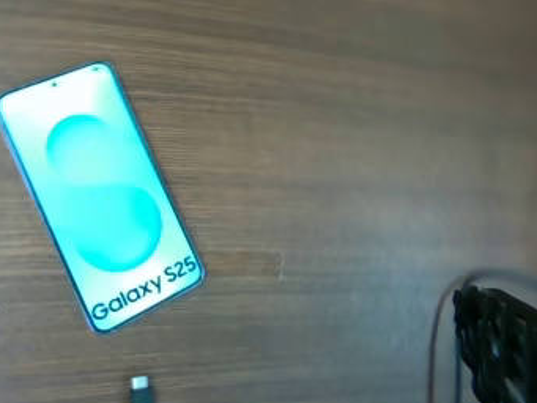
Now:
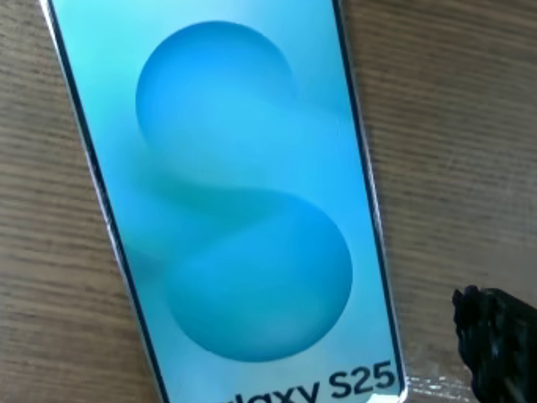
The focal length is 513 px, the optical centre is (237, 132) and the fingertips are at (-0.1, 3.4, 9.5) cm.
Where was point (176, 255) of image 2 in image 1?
[77, 223]
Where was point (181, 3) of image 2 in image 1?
[59, 110]
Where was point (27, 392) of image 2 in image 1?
[5, 327]
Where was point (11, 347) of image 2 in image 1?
out of view
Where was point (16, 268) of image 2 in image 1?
out of view
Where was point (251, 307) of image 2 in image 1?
[117, 242]
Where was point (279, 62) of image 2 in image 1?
[106, 127]
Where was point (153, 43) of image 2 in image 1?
[50, 127]
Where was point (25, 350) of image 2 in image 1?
[2, 300]
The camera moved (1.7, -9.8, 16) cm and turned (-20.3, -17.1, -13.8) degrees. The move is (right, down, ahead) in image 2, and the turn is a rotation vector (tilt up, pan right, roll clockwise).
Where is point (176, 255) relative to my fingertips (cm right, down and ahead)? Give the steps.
Same point in image 1: (77, 223)
Lens distortion: small
Corrected for the turn = (77, 223) rotated by (20.3, 17.1, 13.8) degrees = (240, 18)
Parallax in y = 18 - 255 = -237 px
Pixels from centre = 18 - 132 = -114 px
Depth = (focal length · move down - pixels from centre · move ahead) / parallax = (513 · (-9.8) - (-114) · 16) / (-237) = (-5027.4 - (-1824)) / (-237) = -3203.4 / (-237) = 13.5 cm
Right of the camera = (x - centre x) · depth / focal length = (176 - 237) · 13.5 / 513 = -1.6 cm
Down from the camera = (y - centre y) · depth / focal length = (255 - 132) · 13.5 / 513 = 3.2 cm
From the fingertips = (right, down, depth) - fingertips = (-1.6, 3.2, 13.5) - (-0.1, 3.4, 9.5) = (-1.5, -0.2, 4.0) cm
Would closing now pinch that exact spot? no
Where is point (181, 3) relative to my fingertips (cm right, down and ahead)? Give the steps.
Same point in image 1: (59, 110)
Lens distortion: small
Corrected for the turn = (59, 110) rotated by (20.3, 17.1, 13.8) degrees = (244, -102)
Parallax in y = -102 - 3 = -105 px
Pixels from centre = -102 - 132 = -234 px
Depth = (focal length · move down - pixels from centre · move ahead) / parallax = (513 · (-9.8) - (-234) · 16) / (-105) = (-5027.4 - (-3744)) / (-105) = -1283.4 / (-105) = 12.2 cm
Right of the camera = (x - centre x) · depth / focal length = (181 - 237) · 12.2 / 513 = -1.3 cm
Down from the camera = (y - centre y) · depth / focal length = (3 - 132) · 12.2 / 513 = -3.1 cm
From the fingertips = (right, down, depth) - fingertips = (-1.3, -3.1, 12.2) - (-0.1, 3.4, 9.5) = (-1.2, -6.5, 2.7) cm
Would closing now pinch that exact spot? no
